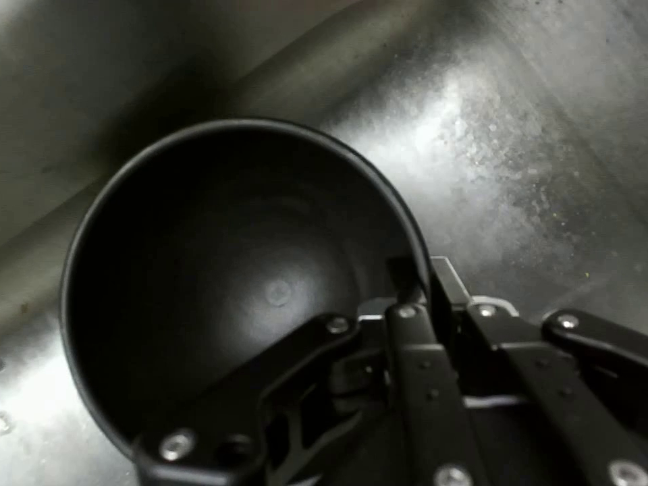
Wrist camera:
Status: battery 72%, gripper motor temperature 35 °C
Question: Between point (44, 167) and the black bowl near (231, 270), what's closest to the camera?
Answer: point (44, 167)

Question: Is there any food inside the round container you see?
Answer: No, it's empty.

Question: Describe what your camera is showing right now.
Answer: My black gripper is holding the rim of an empty black bowl above a worn, shiny metal surface that looks like a sink.

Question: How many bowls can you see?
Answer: I can see one bowl.

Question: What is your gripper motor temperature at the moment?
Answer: My gripper motor temperature is 35 °C.

